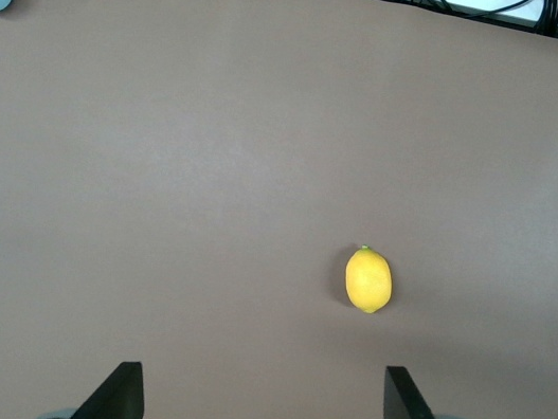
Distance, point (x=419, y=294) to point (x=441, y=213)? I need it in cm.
The direct distance between point (x=419, y=294) and point (x=441, y=213) works out to 12.4cm.
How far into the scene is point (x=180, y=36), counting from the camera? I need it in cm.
The z-distance from the camera to point (x=180, y=36) is 64.1cm.
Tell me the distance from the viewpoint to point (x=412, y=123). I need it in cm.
In this image, the depth of point (x=412, y=123) is roughly 60.5cm.
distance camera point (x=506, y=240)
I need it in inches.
The distance between the lens and point (x=506, y=240) is 23.1in.
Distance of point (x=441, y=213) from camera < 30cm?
nope
